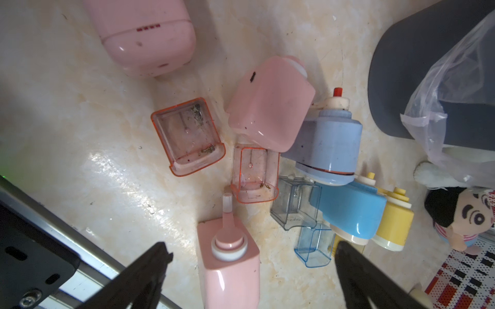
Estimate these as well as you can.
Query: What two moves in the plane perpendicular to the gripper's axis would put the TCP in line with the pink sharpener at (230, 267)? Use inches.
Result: The sideways and vertical offset from the gripper's axis to the pink sharpener at (230, 267) is 0.7 inches to the left and 2.6 inches down.
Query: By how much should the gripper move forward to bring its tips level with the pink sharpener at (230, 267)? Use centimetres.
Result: Around 3.2 centimetres to go.
